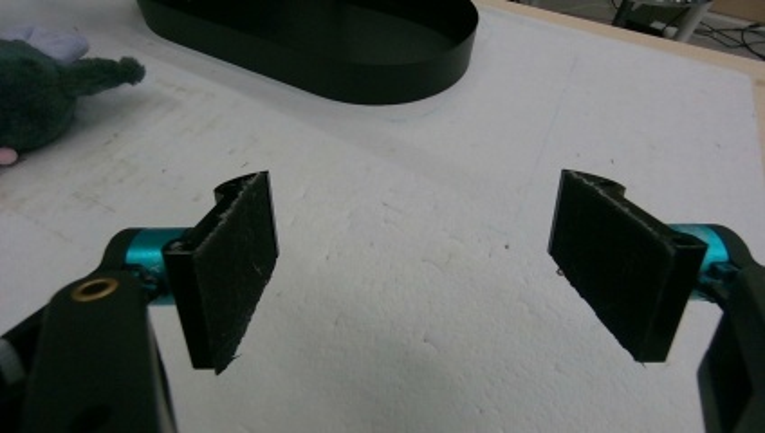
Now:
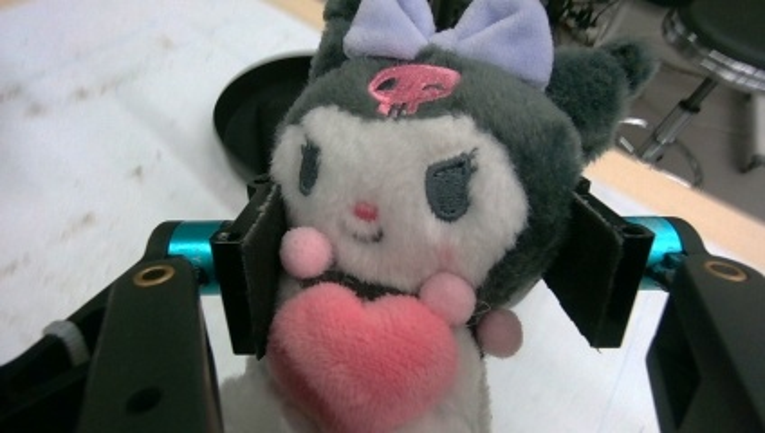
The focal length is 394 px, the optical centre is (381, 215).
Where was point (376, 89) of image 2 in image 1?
out of view
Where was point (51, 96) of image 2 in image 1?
out of view
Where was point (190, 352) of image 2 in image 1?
on the gripper
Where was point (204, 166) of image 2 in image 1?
[125, 33]
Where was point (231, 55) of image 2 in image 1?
out of view
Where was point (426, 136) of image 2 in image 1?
out of view
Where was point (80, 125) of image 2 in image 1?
out of view
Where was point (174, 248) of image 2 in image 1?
on the gripper
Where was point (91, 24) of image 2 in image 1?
out of view
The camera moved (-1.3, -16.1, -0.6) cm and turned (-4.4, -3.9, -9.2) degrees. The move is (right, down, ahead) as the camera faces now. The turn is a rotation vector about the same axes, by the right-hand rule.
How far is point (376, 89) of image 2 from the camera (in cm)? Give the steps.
Match in image 1: out of view, so can't triangulate
Estimated depth ≈ 9.2 cm
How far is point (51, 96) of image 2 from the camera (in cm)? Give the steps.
Match in image 1: out of view, so can't triangulate
Estimated depth ≈ 35.4 cm
